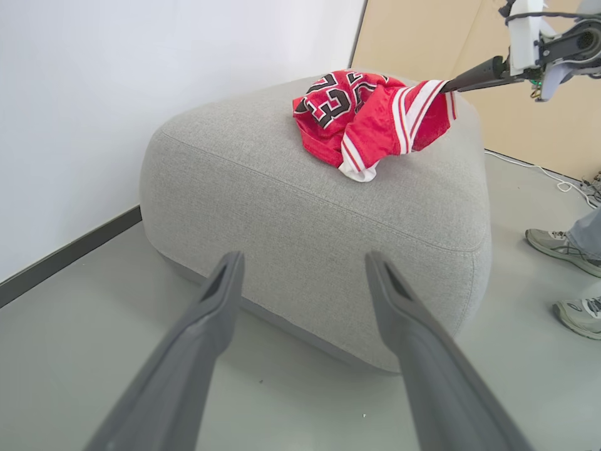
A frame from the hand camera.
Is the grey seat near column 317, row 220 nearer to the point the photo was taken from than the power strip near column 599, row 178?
Yes.
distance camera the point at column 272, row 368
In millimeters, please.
Looks like 546 mm.
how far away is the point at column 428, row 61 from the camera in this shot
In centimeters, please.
I'd say 150.3 cm.
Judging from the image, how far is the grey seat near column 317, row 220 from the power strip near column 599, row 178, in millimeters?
Roughly 1884 mm.
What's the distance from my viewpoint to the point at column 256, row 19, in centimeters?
The depth is 85.6 cm.
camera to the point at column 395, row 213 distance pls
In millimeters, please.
372 mm or so.
